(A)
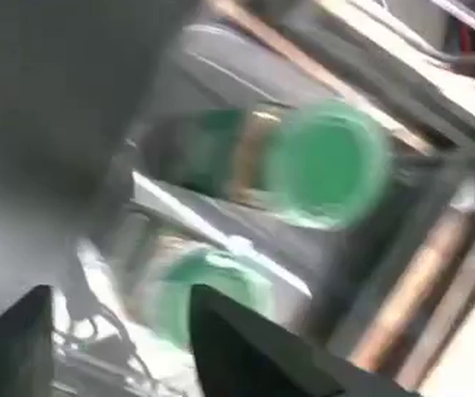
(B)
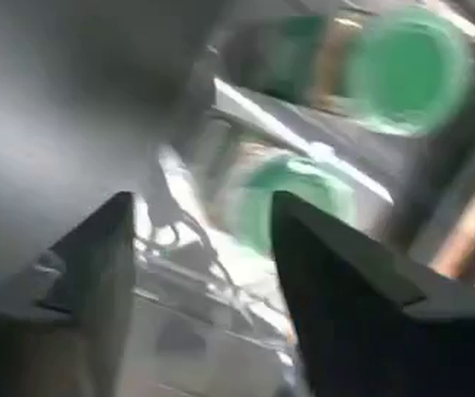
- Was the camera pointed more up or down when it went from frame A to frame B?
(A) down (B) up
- (A) down
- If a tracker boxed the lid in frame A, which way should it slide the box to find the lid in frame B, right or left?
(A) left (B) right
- (B) right
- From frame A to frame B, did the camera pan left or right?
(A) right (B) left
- (B) left
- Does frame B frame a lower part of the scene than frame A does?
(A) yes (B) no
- (A) yes
